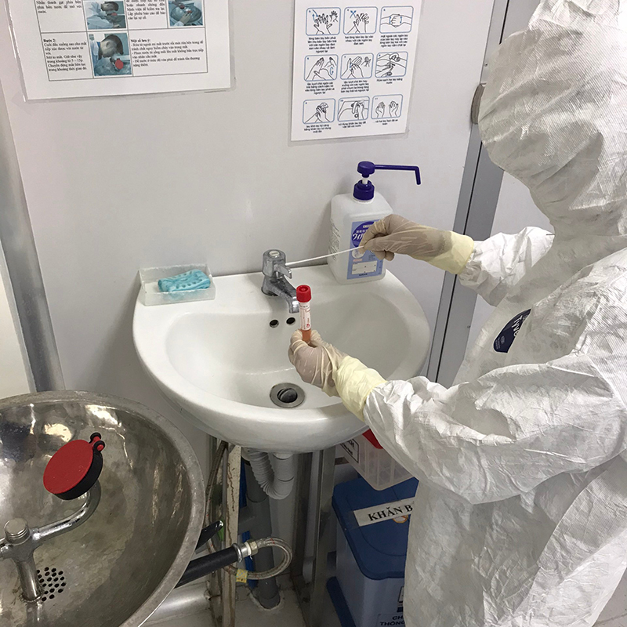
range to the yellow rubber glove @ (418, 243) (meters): 1.58
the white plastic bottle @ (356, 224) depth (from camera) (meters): 1.61
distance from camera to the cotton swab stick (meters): 1.68
